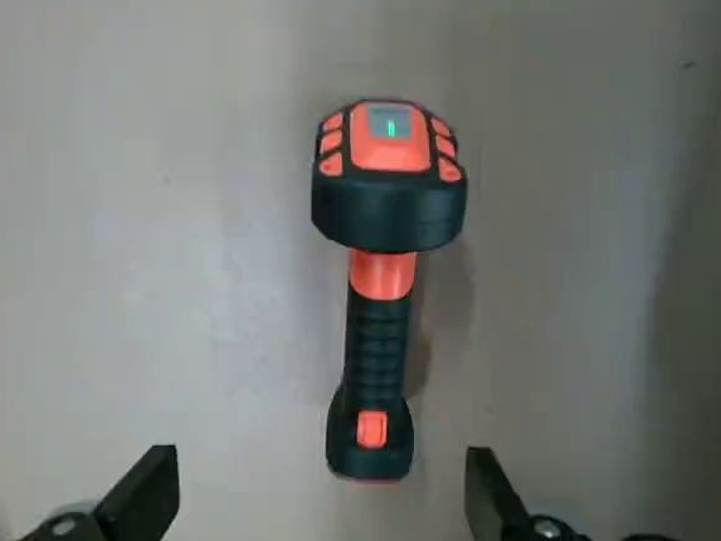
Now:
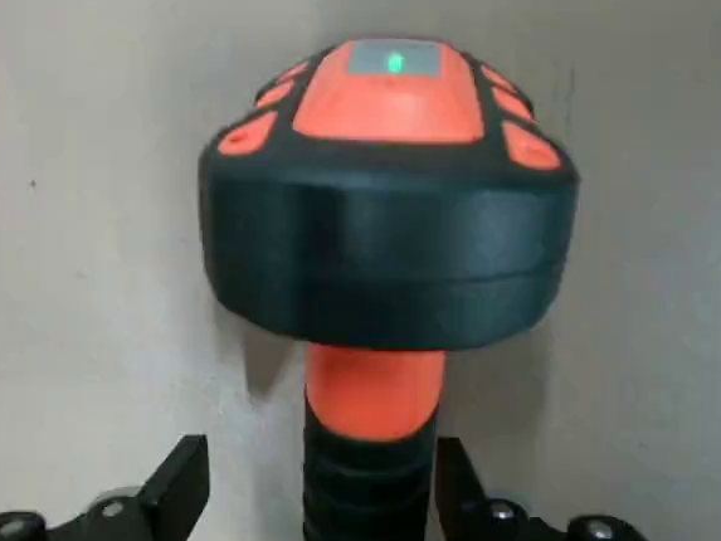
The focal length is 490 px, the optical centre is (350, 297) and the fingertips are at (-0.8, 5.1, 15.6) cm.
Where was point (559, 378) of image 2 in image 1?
[477, 289]
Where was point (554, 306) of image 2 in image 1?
[462, 238]
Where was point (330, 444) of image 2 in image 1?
[361, 300]
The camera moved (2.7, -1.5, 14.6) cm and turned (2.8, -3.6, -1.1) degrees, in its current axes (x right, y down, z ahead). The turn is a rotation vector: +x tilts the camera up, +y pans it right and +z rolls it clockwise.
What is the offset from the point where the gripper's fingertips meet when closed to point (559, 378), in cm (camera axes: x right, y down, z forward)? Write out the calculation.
In image 1: (477, 289)
Lens distortion: small
Corrected for the turn = (477, 289) rotated by (-2.8, 3.6, 1.1) degrees = (510, 316)
Shift in y = 316 − 378 = -62 px
Pixels from centre = 316 − 297 = 19 px
Depth = (focal length × move down − pixels from centre × move ahead) / shift = (490 × (-1.5) − 19 × 14.6) / (-62) = (-735 − 277.4) / (-62) = -1012.4 / (-62) = 16.3 cm
Right of the camera = (x − centre x) × depth / focal length = (559 − 350) × 16.3 / 490 = 7.0 cm
Down from the camera = (y − centre y) × depth / focal length = (378 − 297) × 16.3 / 490 = 2.7 cm
From the fingertips = (right, down, depth) − fingertips = (7.0, 2.7, 16.3) − (-0.8, 5.1, 15.6) = (7.8, -2.4, 0.7) cm
Between the fingers? no
